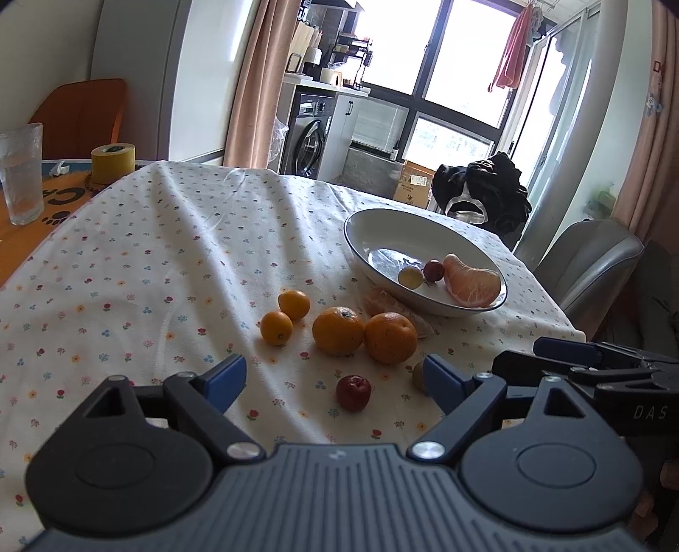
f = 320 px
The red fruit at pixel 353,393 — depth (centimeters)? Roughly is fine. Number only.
20

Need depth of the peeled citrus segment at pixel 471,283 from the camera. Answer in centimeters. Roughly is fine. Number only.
32

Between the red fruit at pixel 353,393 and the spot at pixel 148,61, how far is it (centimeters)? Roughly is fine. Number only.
110

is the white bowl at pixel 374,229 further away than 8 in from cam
Yes.

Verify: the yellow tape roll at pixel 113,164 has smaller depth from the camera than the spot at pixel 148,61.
Yes.

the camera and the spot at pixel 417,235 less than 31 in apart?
Yes.

